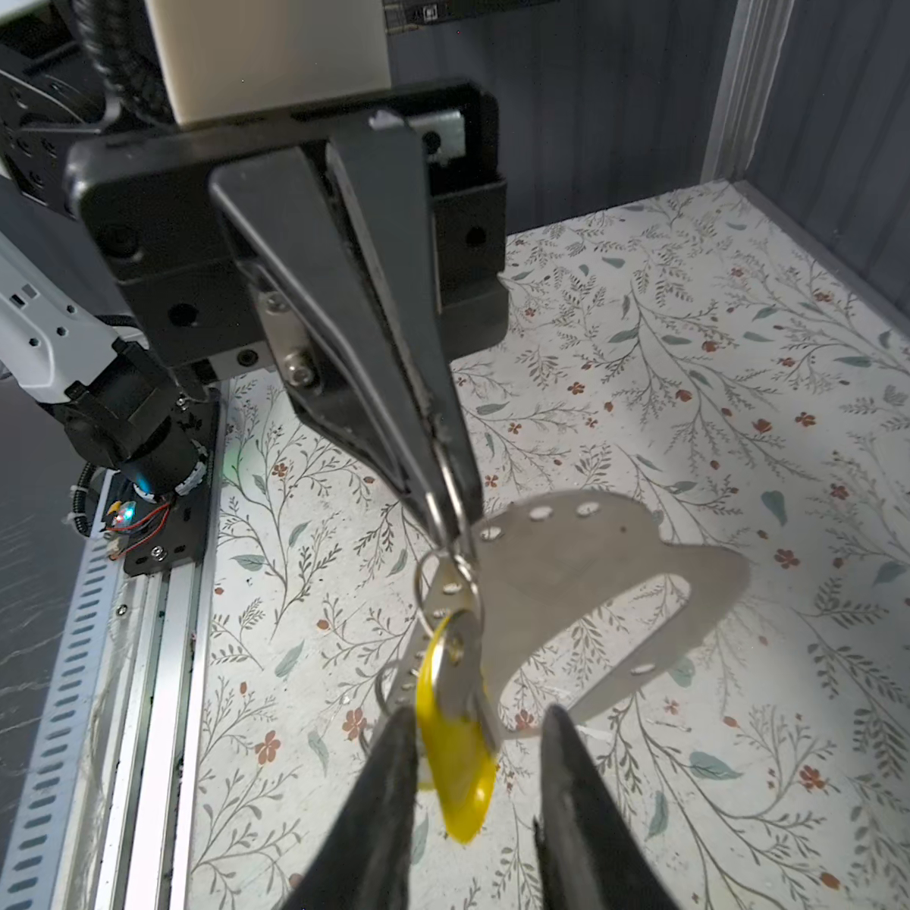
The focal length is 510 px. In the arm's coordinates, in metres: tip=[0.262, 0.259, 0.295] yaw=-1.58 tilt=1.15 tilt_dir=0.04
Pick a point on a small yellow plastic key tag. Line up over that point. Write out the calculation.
Small yellow plastic key tag: at (473, 756)
Spot straight below the gripper: (479, 744)
Error right in the picture ~ -0.002 m
Error up in the picture ~ -0.002 m
Picture right, in the arm's axes = (cos(yaw), sin(yaw)) = (cos(-1.58), sin(-1.58)) = (-0.009, -1.000)
Picture up, in the arm's axes = (-sin(yaw), cos(yaw)) = (1.000, -0.009)
Move = error right * picture right + error up * picture up = -0.002 * (-0.009, -1.000) + (-0.002) * (1.000, -0.009) = (-0.002, 0.002) m
New position = tip + move = (0.262, 0.259) + (-0.002, 0.002) = (0.260, 0.261) m
Length of the move = sqrt((-0.002)**2 + 0.002**2) = 0.003 m
Lined up before moving (within 0.02 m)? 0.003 < 0.02, so yes
